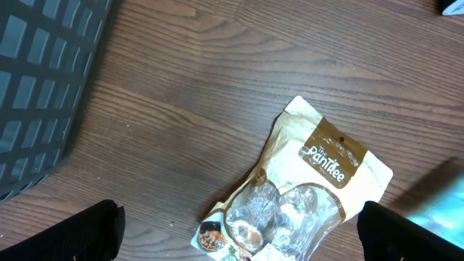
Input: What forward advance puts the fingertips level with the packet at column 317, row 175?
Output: roughly 157 mm
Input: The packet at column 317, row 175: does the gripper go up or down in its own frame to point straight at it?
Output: down
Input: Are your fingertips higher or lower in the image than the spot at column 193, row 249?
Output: higher
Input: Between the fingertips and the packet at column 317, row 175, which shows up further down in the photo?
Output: the fingertips
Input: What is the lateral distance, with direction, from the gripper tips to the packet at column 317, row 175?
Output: right: 101 mm
